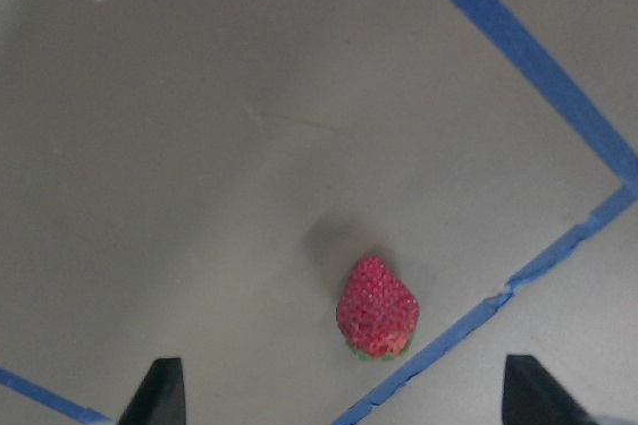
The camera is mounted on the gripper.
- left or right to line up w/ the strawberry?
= right
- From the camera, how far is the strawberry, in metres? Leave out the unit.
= 0.194
